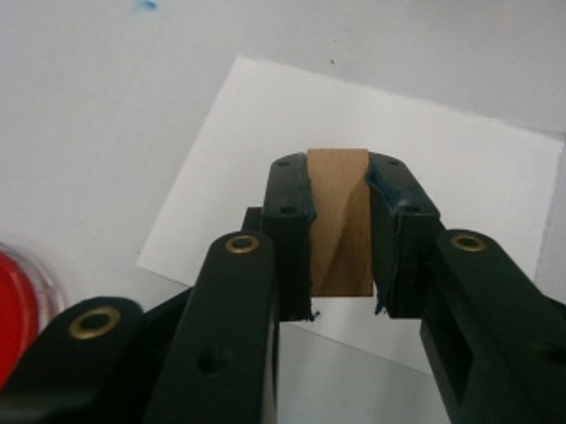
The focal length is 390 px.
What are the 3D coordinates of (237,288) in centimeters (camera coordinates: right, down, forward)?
(-0.7, 1.3, 6.6)

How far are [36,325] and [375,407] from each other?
0.124 meters

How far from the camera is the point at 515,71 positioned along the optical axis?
0.527 feet

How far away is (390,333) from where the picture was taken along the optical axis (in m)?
0.137

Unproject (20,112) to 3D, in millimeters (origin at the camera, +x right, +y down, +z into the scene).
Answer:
(-122, -47, 189)

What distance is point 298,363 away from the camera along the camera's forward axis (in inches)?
5.47

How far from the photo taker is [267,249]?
0.250 ft

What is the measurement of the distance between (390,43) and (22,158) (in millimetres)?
174

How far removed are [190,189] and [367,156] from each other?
90 millimetres

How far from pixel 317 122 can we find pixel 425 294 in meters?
0.102

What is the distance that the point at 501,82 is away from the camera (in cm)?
16.0

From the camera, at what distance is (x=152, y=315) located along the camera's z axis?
2.83 inches

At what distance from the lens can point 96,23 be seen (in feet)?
0.655

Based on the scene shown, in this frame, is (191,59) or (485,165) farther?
(191,59)

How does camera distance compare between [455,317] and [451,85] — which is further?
[451,85]

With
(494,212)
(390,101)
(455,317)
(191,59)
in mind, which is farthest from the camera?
(191,59)

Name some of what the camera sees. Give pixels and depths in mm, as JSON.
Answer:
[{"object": "paper sheet", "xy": [471, 177], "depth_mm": 150}, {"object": "brown block", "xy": [340, 219], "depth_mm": 100}]

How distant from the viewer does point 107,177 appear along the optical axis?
173mm
